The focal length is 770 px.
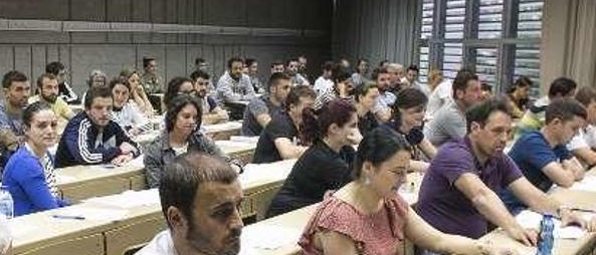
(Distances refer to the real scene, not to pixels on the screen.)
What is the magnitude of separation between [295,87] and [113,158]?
1490 millimetres

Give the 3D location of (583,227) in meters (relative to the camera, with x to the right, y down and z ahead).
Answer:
(1.27, 0.46, 3.71)

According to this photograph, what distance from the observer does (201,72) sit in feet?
30.9

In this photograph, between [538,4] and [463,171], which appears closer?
[463,171]

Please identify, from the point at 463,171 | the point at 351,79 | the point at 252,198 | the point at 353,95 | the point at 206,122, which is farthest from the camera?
the point at 351,79

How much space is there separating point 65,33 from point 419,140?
6410 mm

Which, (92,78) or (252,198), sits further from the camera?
(92,78)

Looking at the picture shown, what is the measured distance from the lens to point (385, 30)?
13710mm

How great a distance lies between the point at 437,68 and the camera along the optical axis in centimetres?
1257

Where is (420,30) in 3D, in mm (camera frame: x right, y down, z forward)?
(1925, -1549, 13095)

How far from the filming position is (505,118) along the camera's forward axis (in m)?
3.84

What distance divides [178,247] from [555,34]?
29.3ft

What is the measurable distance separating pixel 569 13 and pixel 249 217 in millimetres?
6449

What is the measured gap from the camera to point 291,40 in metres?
14.7

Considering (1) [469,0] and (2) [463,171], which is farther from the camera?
(1) [469,0]

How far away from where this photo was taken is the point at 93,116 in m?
5.44

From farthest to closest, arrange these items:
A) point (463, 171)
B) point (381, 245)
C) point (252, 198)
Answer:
point (252, 198) → point (463, 171) → point (381, 245)

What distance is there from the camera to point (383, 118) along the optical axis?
7.56 m

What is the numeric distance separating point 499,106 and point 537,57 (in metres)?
7.66

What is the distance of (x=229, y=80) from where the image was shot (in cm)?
1087

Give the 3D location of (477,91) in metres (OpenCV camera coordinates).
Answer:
(1.40, -0.27, 6.48)

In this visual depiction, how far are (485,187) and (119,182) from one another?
2.49 metres

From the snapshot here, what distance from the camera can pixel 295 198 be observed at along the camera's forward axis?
4.10 metres
